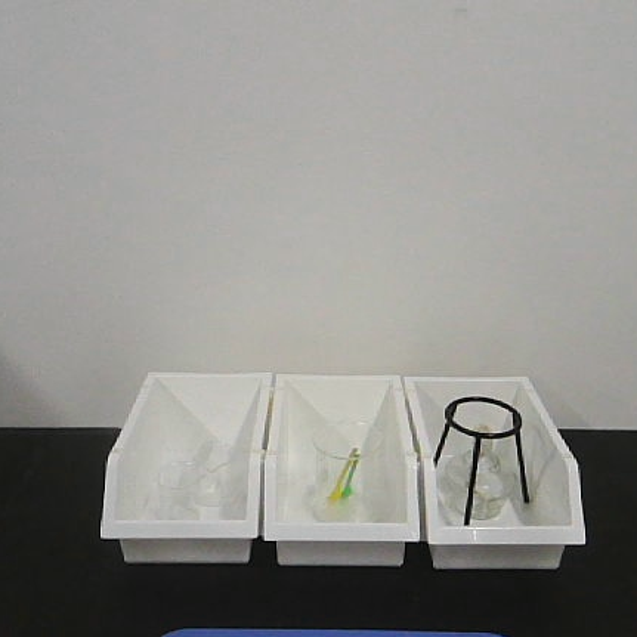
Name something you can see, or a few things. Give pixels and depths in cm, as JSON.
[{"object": "glass beaker in middle bin", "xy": [345, 486], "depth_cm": 81.8}, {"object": "black metal tripod stand", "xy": [450, 424], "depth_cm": 89.9}, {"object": "glass flask in bin", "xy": [492, 481], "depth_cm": 85.6}, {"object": "yellow plastic spatula", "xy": [336, 494], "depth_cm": 82.8}, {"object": "small glassware in left bin", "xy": [188, 489], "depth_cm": 84.2}, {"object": "green plastic spatula", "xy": [348, 491], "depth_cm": 82.6}]
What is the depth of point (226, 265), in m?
0.906
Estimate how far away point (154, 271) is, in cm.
90.8
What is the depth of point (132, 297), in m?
0.920
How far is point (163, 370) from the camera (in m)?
0.957
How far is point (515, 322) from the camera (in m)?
0.930
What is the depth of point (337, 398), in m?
0.899
